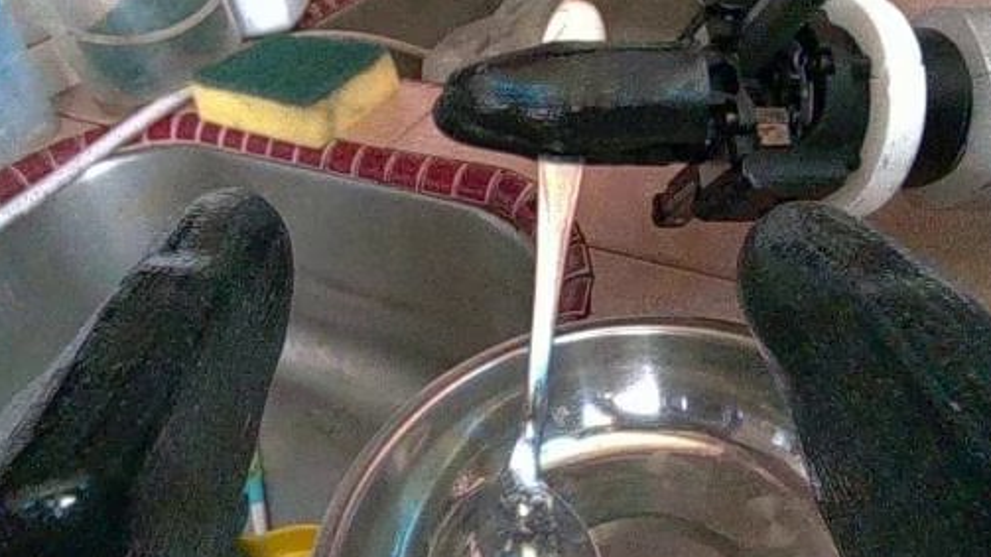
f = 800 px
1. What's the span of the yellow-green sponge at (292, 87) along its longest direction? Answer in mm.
104 mm.
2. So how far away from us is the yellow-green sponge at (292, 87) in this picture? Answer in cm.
The camera is 40.9 cm from the yellow-green sponge at (292, 87).
